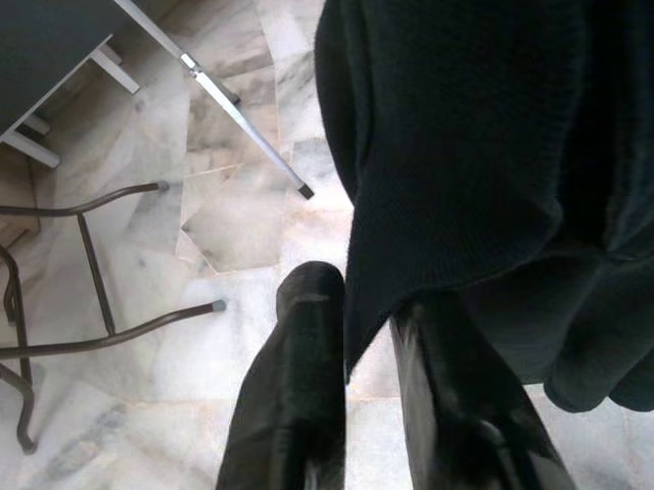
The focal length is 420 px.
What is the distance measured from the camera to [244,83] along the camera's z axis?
123.7 centimetres

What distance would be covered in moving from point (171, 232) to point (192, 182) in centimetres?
15.3

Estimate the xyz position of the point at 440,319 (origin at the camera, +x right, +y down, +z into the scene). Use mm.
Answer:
(18, 11, 65)

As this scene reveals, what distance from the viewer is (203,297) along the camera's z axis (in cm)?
97.7

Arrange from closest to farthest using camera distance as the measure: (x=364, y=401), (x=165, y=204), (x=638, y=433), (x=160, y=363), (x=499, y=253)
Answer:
1. (x=499, y=253)
2. (x=638, y=433)
3. (x=364, y=401)
4. (x=160, y=363)
5. (x=165, y=204)

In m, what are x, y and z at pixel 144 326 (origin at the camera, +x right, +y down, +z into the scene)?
(-0.383, 0.166, 0.854)

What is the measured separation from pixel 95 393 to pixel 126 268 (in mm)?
320

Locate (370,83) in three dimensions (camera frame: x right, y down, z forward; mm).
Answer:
(8, -32, 80)

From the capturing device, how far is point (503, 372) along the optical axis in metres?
0.062

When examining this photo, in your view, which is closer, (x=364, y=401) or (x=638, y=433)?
(x=638, y=433)

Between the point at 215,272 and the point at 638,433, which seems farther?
the point at 215,272

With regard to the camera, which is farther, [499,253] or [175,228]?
[175,228]

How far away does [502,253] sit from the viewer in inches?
2.74

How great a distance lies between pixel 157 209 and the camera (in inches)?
45.73

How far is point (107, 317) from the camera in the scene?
0.894 meters

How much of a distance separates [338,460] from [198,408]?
3.013 feet

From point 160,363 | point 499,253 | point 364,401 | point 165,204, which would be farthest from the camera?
point 165,204

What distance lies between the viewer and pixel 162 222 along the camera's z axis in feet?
3.710

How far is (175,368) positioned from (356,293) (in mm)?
970

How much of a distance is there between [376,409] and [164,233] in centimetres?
72.5

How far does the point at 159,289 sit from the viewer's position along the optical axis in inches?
41.01

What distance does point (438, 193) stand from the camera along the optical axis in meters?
0.073

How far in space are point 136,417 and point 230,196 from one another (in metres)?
0.564
